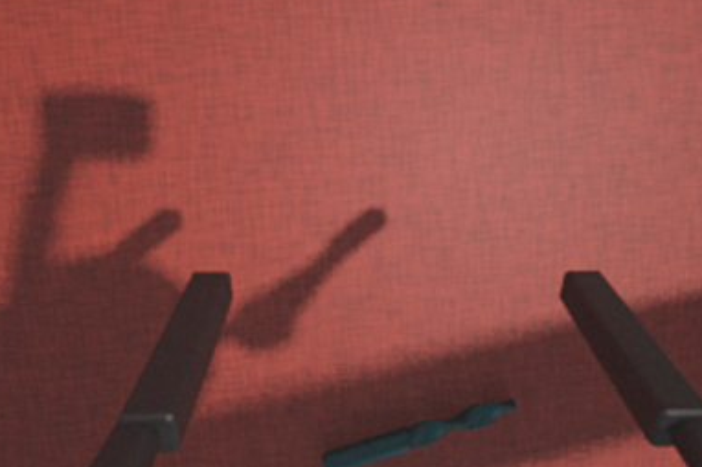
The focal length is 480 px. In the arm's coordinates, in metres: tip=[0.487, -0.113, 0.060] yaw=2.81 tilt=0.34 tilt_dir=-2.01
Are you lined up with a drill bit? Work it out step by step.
Drill bit: at (410, 438)
Spot straight below the gripper: (368, 216)
Offset right in the picture ≈ 0.018 m
Offset up in the picture ≈ -0.091 m
Picture right, in the arm's axes = (cos(yaw), sin(yaw)) = (cos(2.81), sin(2.81)) = (-0.946, 0.326)
Picture up, in the arm's axes = (-sin(yaw), cos(yaw)) = (-0.326, -0.946)
Move = offset right × picture right + offset up × picture up = 0.018 × (-0.946, 0.326) + (-0.091) × (-0.326, -0.946) = (0.013, 0.092) m
Goal = tip + move = (0.487, -0.113) + (0.013, 0.092) = (0.500, -0.021) m
Distance to move = √(0.013² + 0.092²) = 0.093 m
Lined up (within 0.02 m)? 0.093 ≥ 0.02, so no
